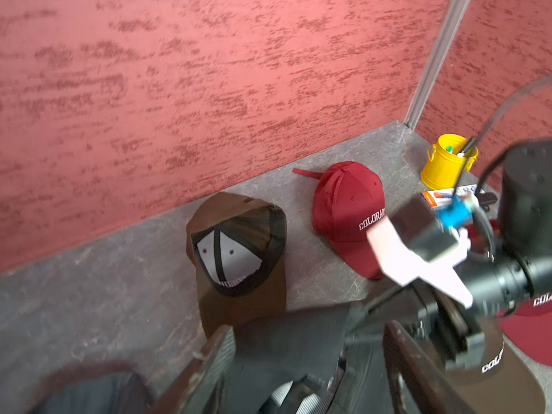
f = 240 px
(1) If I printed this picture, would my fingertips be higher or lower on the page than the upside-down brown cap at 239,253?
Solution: The fingertips are lower in the picture.
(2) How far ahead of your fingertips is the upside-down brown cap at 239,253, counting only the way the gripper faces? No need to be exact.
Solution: 34 centimetres or so.
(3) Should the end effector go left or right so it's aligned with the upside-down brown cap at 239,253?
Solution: I'd say left.
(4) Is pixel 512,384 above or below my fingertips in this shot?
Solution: Pixel 512,384 appears below the fingertips in the shot.
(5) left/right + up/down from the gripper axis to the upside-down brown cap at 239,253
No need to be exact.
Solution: You'd move 14 centimetres to the left and 23 centimetres down.
